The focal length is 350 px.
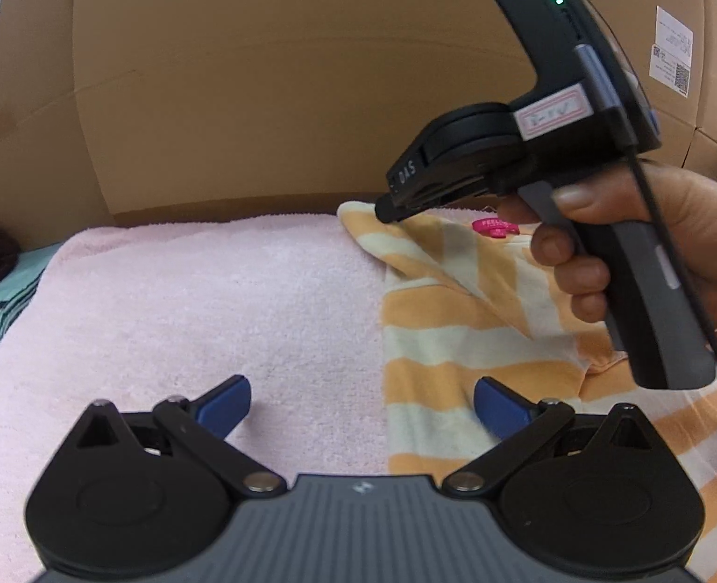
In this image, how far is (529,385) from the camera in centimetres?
14.8

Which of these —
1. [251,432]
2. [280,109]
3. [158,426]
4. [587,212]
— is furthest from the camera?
[280,109]

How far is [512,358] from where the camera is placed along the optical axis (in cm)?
16.2

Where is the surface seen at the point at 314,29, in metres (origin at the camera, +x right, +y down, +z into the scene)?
(-0.035, -0.203, 0.213)

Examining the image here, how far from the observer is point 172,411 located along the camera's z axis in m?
0.085

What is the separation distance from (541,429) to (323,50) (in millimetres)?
280

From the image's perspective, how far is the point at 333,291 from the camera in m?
0.224

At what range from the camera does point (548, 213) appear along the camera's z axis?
13.0 centimetres

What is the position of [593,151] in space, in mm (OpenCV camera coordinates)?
(81, -49, 93)

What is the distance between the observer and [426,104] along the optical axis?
259 millimetres

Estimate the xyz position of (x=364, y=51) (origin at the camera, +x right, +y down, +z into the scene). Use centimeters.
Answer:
(0.4, -18.8, 22.7)

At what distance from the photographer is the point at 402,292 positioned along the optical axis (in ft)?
0.649

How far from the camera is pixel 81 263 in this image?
0.856 ft

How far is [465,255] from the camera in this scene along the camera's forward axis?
0.731 ft

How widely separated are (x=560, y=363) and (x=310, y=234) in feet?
0.681

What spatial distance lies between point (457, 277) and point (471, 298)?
20 mm

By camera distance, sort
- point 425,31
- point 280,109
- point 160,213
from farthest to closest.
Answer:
point 160,213
point 280,109
point 425,31

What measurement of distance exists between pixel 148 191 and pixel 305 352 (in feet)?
0.817

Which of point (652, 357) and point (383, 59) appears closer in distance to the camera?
point (652, 357)

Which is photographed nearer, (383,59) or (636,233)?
(636,233)

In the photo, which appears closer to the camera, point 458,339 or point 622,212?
point 622,212

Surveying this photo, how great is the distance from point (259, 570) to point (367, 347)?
0.485 ft

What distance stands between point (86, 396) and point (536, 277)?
290mm
